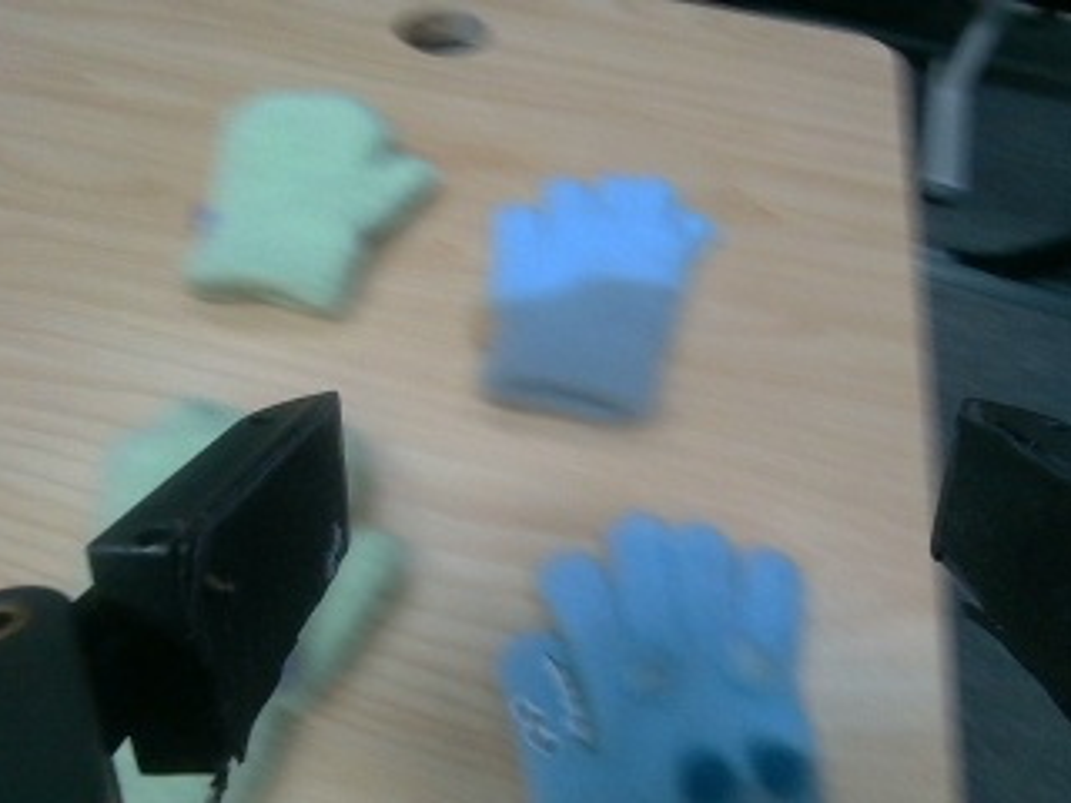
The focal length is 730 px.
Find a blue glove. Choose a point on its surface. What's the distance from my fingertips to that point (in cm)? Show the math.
Where the fingertips would meet: pixel (624, 457), depth ≈ 11.2 cm
Blue glove: pixel (597, 255), depth ≈ 27.3 cm
Forward = object depth − fingertip depth = 27.3 − 11.2 = 16.1 cm
Right of the fingertips ≈ 0.3 cm
Down from the fingertips ≈ -6.4 cm
Total distance = √(forward² + right² + down²) = √(16.1² + 0.3² + (-6.4)²) = 17.3 cm
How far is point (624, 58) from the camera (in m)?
0.382
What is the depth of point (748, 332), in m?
0.272
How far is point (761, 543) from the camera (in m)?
0.222
